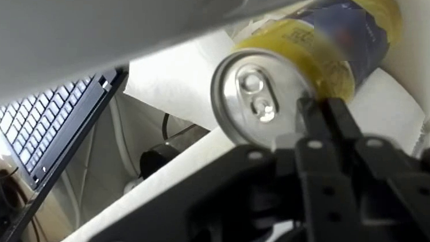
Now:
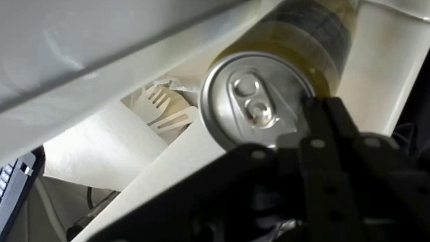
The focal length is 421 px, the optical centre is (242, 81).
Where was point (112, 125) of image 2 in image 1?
[209, 52]
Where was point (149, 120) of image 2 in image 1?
hidden
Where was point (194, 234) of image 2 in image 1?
on the gripper
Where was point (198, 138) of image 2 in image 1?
hidden
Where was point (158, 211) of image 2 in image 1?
on the gripper
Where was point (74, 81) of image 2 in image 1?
out of view
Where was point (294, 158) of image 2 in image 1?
on the gripper
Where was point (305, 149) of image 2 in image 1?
on the gripper
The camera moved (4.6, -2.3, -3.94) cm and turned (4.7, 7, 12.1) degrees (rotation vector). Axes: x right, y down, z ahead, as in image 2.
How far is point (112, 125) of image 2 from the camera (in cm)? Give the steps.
Match in image 1: (209, 52)
Lens distortion: small
Corrected for the turn = (209, 52) rotated by (-4.7, -7, -12.1) degrees = (155, 99)
Shift in x = 155 − 112 = 43 px
Pixels from centre = 155 − 242 = -87 px
Depth = (focal length × move right − pixels from centre × move ahead) / shift = (421 × 4.6 − (-87) × (-3.94)) / 43 = (1936.6 − 342.78) / 43 = 1593.82 / 43 = 37.1 cm
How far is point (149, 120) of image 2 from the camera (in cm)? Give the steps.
Match in image 1: hidden, so can't triangulate
Estimated depth ≈ 38.6 cm
